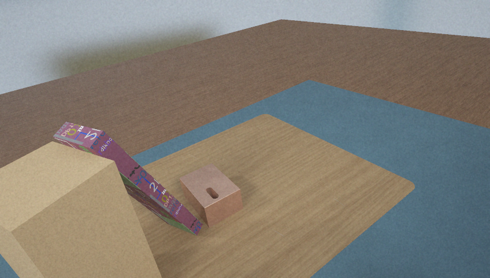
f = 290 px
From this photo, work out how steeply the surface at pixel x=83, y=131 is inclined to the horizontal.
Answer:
23 degrees.
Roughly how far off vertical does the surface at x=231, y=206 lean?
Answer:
0 degrees.
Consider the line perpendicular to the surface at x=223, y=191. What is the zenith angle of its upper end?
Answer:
0 degrees.
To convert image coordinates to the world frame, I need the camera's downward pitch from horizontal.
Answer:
31 degrees.
